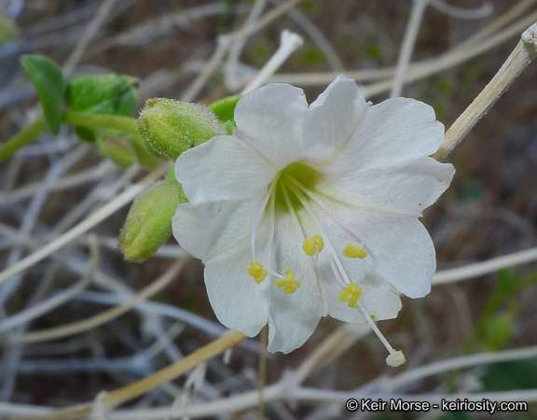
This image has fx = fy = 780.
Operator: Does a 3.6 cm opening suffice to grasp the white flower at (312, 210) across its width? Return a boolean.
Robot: True
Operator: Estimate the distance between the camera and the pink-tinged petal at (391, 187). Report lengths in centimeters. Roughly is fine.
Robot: 4 cm
